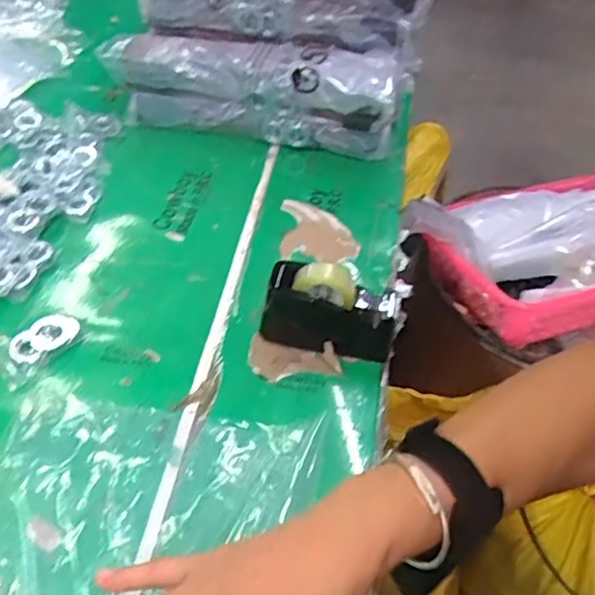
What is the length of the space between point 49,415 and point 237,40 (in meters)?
0.456

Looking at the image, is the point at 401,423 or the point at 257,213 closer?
the point at 257,213

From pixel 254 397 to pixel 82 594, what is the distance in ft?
0.610

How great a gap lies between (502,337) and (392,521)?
49.0 cm

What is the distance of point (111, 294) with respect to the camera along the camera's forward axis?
1.833ft

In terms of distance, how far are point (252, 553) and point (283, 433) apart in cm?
13.6

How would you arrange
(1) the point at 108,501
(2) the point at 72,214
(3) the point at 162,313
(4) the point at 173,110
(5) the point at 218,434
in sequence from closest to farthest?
(1) the point at 108,501 < (5) the point at 218,434 < (3) the point at 162,313 < (2) the point at 72,214 < (4) the point at 173,110

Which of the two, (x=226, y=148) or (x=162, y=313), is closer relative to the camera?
(x=162, y=313)

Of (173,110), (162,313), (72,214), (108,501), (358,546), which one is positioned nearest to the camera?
(358,546)

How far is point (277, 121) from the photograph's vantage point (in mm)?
687

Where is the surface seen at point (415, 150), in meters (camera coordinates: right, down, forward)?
(0.221, -0.276, 1.134)

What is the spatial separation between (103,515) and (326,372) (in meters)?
0.206

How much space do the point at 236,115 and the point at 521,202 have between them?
1.354 feet

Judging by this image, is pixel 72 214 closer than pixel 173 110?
Yes

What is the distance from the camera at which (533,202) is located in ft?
2.748

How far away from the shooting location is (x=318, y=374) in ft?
1.689

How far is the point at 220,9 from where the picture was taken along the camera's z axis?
679mm

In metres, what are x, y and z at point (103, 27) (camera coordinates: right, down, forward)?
(-0.277, -0.385, 0.865)

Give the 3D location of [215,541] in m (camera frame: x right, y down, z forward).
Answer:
(-0.054, 0.161, 0.399)

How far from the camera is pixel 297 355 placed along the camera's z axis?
1.733 feet

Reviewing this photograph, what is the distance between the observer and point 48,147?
0.671 metres

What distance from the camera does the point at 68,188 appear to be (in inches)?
24.50

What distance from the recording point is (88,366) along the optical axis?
0.504 meters
